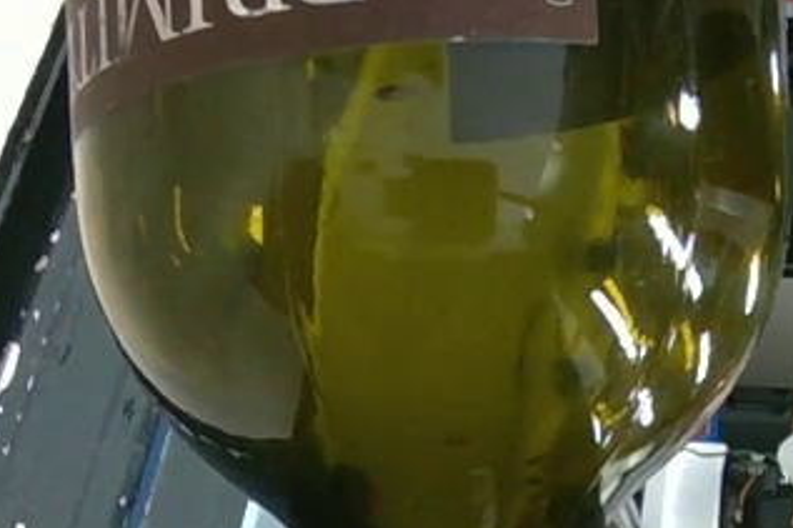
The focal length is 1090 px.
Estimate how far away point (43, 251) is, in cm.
26.3
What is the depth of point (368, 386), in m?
0.093
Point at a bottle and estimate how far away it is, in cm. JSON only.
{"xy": [424, 1], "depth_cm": 8.3}
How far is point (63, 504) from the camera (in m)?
0.271
